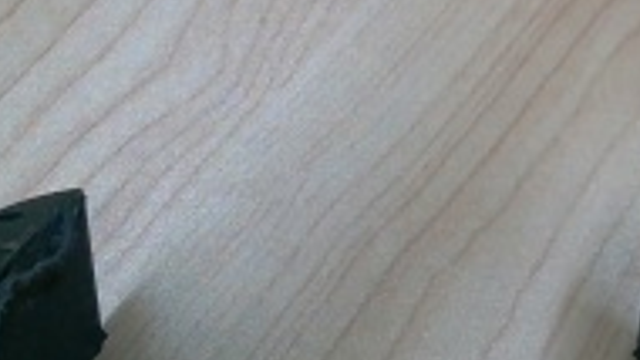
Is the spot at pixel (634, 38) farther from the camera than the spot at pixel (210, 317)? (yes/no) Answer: yes
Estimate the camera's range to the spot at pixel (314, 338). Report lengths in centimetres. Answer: approximately 10.0cm
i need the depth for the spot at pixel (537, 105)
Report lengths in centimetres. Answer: approximately 12.0cm
